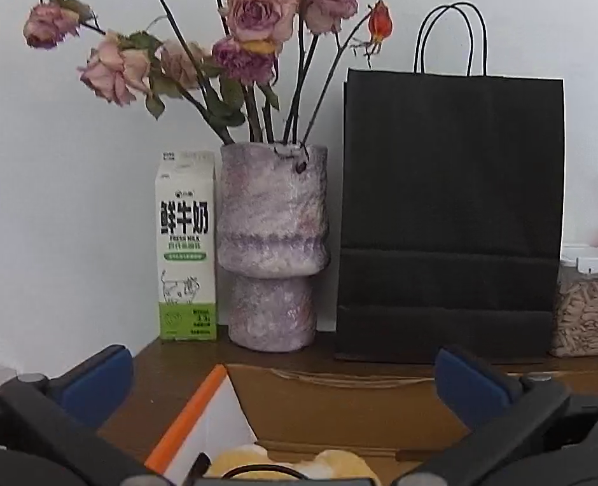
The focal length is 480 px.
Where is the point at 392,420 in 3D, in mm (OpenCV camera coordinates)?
(70, 133, 334)

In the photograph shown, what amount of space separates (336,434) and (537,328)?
0.978 ft

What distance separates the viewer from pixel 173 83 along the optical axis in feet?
1.590

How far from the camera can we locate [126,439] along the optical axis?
35.3 centimetres

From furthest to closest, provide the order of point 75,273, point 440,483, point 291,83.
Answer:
point 75,273, point 291,83, point 440,483

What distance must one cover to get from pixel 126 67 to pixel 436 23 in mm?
395

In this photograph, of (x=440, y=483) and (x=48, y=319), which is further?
(x=48, y=319)

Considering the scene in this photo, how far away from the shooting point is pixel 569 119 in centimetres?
56.5

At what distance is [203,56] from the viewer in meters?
0.527

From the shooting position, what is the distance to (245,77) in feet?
1.459

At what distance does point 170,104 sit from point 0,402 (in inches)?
24.38

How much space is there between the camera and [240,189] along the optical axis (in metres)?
0.524

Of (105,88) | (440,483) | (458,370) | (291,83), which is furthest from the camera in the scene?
(291,83)

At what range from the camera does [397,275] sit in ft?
1.706

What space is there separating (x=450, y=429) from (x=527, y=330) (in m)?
0.230

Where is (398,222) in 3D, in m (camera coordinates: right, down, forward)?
(0.109, -0.022, 0.515)

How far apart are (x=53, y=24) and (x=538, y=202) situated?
58.2 cm

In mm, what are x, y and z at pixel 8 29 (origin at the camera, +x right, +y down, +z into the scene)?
(-510, -374, 661)

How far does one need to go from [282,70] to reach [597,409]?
0.529m

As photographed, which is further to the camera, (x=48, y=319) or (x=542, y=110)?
(x=48, y=319)

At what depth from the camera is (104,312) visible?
70.6 centimetres

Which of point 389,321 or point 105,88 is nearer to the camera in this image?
point 105,88

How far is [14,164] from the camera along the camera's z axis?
69.5 cm
